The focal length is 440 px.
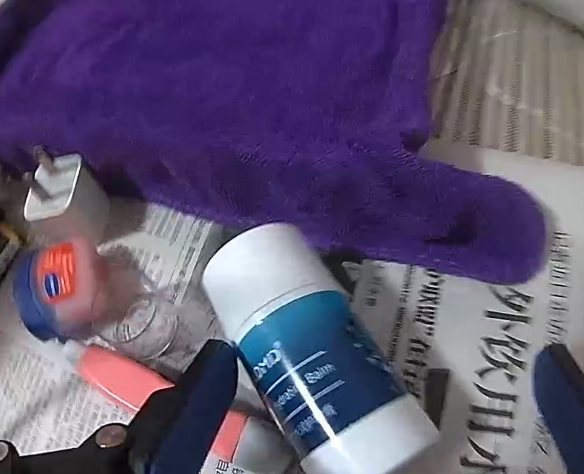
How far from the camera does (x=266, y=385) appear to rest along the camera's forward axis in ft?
0.36

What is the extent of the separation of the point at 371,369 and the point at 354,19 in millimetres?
188

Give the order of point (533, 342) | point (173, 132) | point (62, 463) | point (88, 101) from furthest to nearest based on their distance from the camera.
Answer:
1. point (88, 101)
2. point (173, 132)
3. point (533, 342)
4. point (62, 463)

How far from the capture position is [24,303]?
0.14 meters

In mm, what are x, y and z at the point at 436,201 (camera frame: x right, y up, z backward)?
(41, 10, -122)

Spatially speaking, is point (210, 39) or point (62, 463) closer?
point (62, 463)

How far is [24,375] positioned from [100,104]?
14.0cm

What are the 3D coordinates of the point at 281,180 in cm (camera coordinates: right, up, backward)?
(-0.4, 1.8, -13.8)

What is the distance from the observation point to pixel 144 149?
0.487ft

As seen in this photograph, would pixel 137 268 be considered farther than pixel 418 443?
Yes

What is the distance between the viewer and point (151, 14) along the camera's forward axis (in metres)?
0.26

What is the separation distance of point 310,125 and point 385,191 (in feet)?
0.22

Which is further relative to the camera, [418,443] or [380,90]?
[380,90]

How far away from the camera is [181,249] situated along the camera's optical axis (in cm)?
16.7

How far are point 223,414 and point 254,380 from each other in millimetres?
14

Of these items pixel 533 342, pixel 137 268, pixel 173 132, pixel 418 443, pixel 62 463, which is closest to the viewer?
pixel 62 463

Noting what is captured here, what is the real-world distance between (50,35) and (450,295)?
1.057 ft

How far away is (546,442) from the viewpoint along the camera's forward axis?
0.351 feet

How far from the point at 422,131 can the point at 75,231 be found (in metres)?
0.14

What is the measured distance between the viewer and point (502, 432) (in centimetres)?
11.2

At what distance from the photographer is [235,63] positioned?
212mm

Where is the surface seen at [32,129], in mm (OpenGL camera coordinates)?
(-115, 44, -165)

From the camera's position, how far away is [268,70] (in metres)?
0.20
